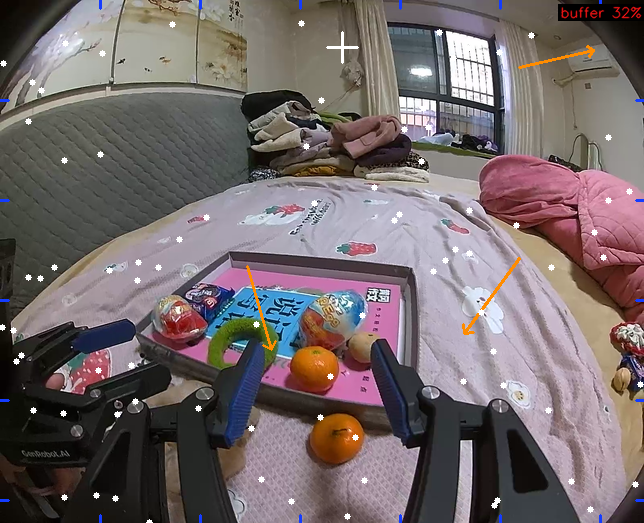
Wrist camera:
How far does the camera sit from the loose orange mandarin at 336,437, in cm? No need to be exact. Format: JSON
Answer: {"answer_cm": 14}
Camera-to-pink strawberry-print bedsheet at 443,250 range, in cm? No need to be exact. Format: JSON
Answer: {"answer_cm": 43}
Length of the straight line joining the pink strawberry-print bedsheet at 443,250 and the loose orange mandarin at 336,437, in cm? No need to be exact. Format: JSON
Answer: {"answer_cm": 40}
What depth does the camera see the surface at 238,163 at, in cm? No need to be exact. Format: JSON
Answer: {"answer_cm": 122}
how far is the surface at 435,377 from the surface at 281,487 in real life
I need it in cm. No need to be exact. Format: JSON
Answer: {"answer_cm": 17}
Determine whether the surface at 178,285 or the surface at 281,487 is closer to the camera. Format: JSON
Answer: {"answer": "surface at 281,487"}
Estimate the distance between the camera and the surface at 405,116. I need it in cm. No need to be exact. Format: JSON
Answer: {"answer_cm": 265}
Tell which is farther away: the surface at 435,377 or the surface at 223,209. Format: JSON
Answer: {"answer": "surface at 223,209"}
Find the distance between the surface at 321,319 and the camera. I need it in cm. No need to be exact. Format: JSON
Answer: {"answer_cm": 22}
